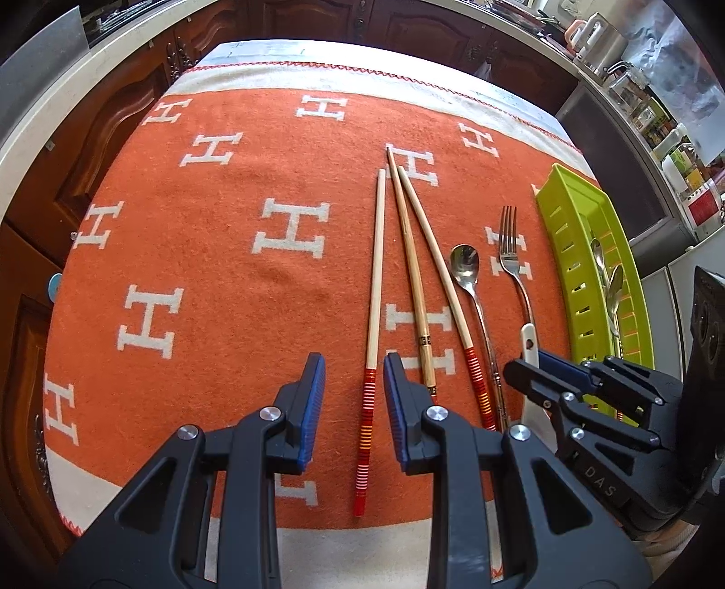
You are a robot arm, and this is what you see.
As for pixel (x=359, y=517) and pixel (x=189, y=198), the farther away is pixel (x=189, y=198).
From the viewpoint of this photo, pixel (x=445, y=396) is 15.8 cm away.
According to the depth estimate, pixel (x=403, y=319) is 17.2 cm from the camera.
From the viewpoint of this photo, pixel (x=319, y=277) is 17.2 cm away.
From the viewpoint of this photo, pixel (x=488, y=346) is 16.9 cm away.
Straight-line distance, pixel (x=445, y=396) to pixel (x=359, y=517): 9.3 cm.
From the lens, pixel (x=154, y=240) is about 16.0 cm away.
